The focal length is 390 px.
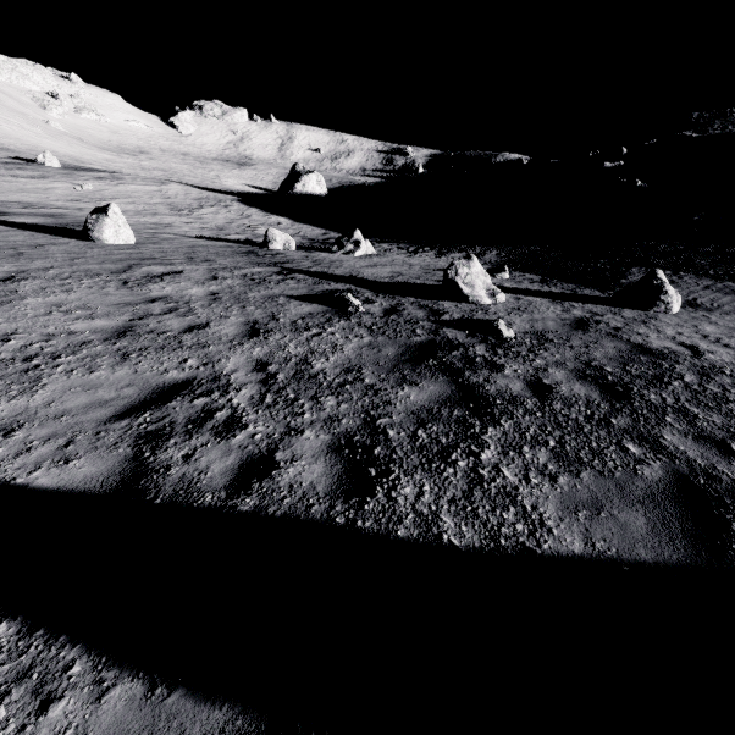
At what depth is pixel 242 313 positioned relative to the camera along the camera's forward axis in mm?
7935

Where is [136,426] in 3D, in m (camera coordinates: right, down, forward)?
(-2.58, 0.66, 4.32)

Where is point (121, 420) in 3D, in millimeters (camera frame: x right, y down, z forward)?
(-2791, 604, 4390)

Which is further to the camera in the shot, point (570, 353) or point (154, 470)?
point (570, 353)

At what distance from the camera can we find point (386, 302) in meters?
9.68

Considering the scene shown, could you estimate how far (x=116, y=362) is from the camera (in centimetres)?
554

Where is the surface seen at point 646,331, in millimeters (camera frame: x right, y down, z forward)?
(5945, -764, 8408)

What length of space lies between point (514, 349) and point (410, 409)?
9.98ft

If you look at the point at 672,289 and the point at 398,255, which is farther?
the point at 398,255

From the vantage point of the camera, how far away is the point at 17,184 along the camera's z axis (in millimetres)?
25845

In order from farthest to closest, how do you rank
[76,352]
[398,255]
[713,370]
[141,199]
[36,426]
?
[141,199] > [398,255] > [713,370] > [76,352] > [36,426]

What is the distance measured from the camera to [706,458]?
4271 mm

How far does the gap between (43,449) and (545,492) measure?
4967mm

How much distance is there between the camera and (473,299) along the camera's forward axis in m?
9.84

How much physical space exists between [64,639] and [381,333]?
5939 millimetres

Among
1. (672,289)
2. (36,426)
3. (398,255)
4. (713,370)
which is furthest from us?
(398,255)

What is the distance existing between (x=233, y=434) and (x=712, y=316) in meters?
12.4

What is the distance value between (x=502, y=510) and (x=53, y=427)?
4696 mm

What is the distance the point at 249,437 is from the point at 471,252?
19287 millimetres

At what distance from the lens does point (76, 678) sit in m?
2.21

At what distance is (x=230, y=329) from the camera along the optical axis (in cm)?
706

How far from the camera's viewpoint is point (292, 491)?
142 inches

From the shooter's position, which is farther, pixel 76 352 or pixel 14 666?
pixel 76 352
